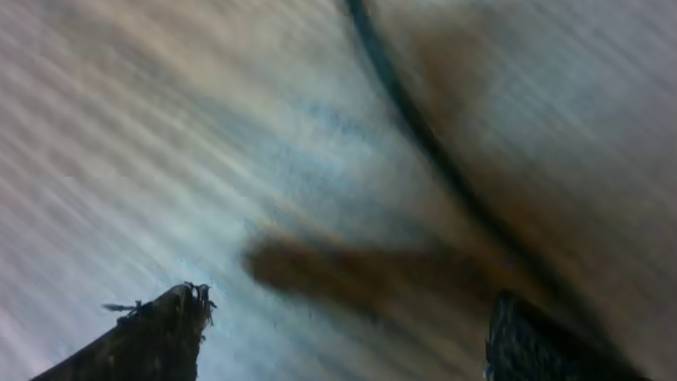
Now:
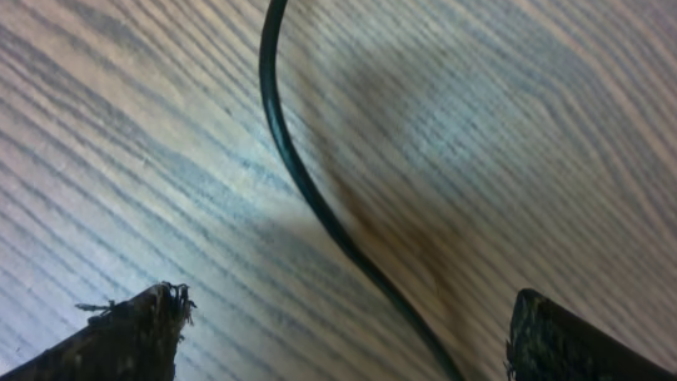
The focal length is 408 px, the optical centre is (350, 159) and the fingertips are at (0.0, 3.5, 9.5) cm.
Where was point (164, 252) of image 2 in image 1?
[218, 233]
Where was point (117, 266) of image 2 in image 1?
[164, 252]
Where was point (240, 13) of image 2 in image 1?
out of view
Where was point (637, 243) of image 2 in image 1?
out of view
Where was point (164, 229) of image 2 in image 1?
[217, 203]
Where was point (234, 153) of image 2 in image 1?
[299, 97]
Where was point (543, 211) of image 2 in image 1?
out of view
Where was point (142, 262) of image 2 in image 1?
[194, 246]
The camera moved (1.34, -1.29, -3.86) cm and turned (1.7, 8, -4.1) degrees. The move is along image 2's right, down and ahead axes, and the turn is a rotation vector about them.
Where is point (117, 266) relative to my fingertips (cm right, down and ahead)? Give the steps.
Match in image 1: (164, 252)
Lens distortion: small
Without the rotation = (164, 252) rotated by (-1.7, -8, 4.1) degrees = (81, 256)
Disparity in x = 81 − 117 = -36 px
Pixels from centre = 81 − 350 = -269 px
Depth = (focal length × move right − pixels from centre × move ahead) ÷ disparity = (408 × 1.34 − (-269) × (-3.86)) ÷ (-36) = (546.72 − 1038.34) ÷ (-36) = -491.62 ÷ (-36) = 13.7 cm
Right of the camera = (x − centre x) × depth ÷ focal length = (117 − 350) × 13.7 ÷ 408 = -7.8 cm
Down from the camera = (y − centre y) × depth ÷ focal length = (266 − 159) × 13.7 ÷ 408 = 3.6 cm
From the fingertips = (right, down, depth) − fingertips = (-7.8, 3.6, 13.7) − (0.0, 3.5, 9.5) = (-7.8, 0.1, 4.2) cm
Between the fingers? no
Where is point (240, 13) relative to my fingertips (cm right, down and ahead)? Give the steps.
Match in image 1: out of view, so can't triangulate
Depth ≈ 14.0 cm
Right of the camera = (x − centre x) × depth ÷ focal length = (240 − 350) × 14.0 ÷ 408 = -3.8 cm
Down from the camera = (y − centre y) × depth ÷ focal length = (13 − 159) × 14.0 ÷ 408 = -5.0 cm
From the fingertips = (right, down, depth) − fingertips = (-3.8, -5.0, 14.0) − (0.0, 3.5, 9.5) = (-3.8, -8.5, 4.5) cm
Between the fingers? no
